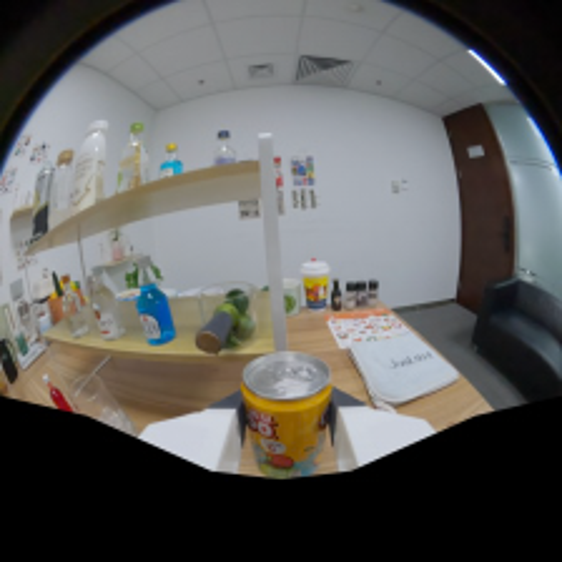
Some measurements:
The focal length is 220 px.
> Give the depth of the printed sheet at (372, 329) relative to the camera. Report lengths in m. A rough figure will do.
Looks like 0.53 m.
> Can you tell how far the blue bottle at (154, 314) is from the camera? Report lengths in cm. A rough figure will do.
Around 20 cm.
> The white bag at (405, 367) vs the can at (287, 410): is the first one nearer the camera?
no
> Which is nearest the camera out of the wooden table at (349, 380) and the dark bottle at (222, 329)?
The dark bottle is nearer.
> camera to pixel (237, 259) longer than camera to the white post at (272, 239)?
yes
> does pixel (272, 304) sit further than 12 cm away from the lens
yes
